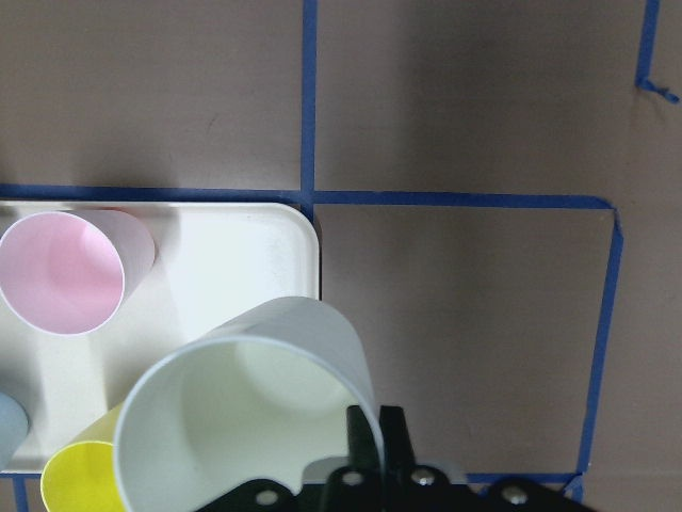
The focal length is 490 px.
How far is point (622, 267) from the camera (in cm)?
39.6
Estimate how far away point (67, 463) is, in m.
0.348
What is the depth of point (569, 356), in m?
0.410
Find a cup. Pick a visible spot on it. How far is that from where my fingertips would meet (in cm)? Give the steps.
Where the fingertips would meet: pixel (381, 435), depth ~ 16.0 cm
Cup: pixel (71, 266), depth ~ 36.1 cm
Forward = object depth - fingertip depth = 36.1 - 16.0 = 20.1 cm
Right of the fingertips ~ -21.3 cm
Down from the fingertips ~ -5.1 cm
Total distance = sqrt(forward**2 + right**2 + down**2) = sqrt(20.1**2 + (-21.3)**2 + (-5.1)**2) = 29.7 cm
